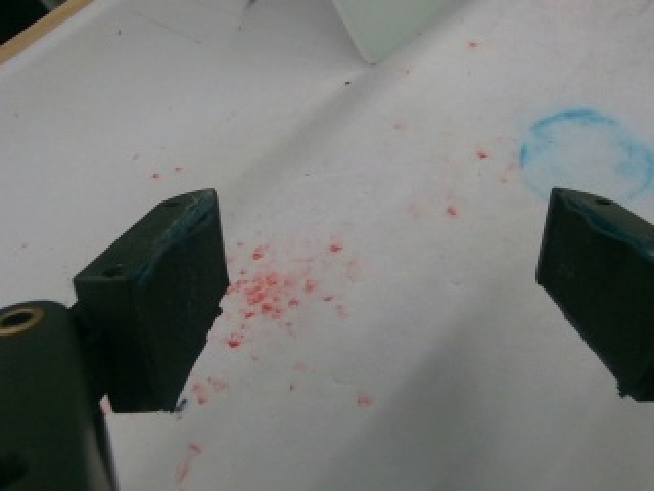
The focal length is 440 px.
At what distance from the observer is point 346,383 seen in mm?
144

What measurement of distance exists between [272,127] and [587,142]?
0.139 meters

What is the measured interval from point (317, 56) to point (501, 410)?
19.6 cm

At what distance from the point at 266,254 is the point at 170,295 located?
9.6 centimetres

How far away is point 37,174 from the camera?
0.257 metres

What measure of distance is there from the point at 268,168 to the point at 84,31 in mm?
232

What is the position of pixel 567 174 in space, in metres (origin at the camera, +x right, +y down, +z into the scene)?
(0.089, -0.026, 0.157)

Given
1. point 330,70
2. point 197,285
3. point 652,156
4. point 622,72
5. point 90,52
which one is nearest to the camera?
point 197,285

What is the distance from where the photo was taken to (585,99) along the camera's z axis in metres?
0.172

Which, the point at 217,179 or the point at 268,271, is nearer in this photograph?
the point at 268,271

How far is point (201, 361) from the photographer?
164mm

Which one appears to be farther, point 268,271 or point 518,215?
point 268,271

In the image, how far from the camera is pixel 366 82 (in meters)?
0.216

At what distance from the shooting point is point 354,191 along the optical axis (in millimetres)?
183

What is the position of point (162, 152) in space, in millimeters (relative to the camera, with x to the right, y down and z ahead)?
(-85, -48, 235)

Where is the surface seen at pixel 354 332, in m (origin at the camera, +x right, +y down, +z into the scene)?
(0.010, 0.030, 0.152)

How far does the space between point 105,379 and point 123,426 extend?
96 mm

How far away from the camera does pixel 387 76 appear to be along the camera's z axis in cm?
21.4

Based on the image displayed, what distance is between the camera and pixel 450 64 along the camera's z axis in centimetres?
20.6

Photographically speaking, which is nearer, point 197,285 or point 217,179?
point 197,285

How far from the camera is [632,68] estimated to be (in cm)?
17.2

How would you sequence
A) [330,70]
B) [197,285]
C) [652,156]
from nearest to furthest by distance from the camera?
[197,285] < [652,156] < [330,70]

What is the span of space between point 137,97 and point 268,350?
19.0cm
